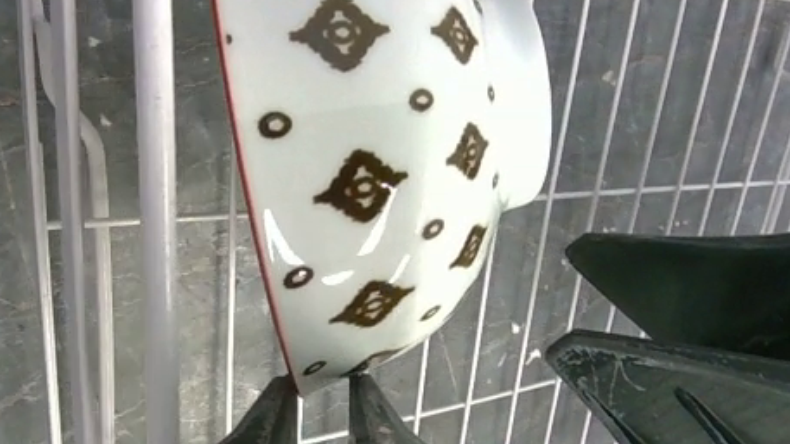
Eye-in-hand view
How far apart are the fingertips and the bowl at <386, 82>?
70 mm

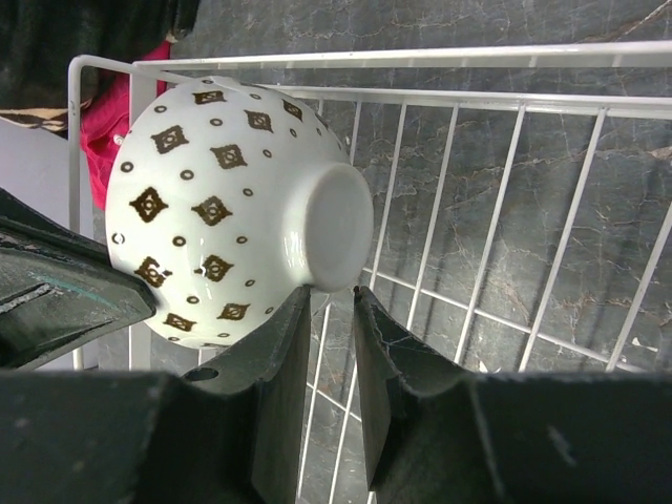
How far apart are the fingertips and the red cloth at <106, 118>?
448 mm

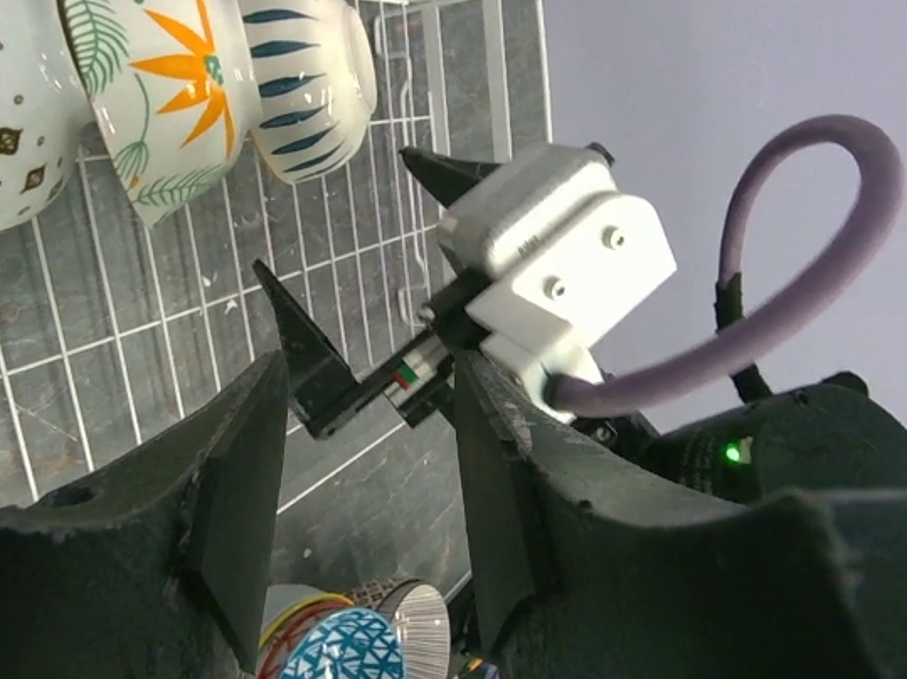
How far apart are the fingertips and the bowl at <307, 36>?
202 mm

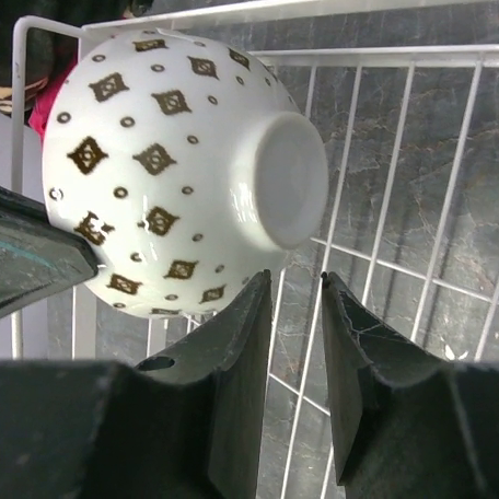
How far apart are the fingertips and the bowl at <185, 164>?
55 mm

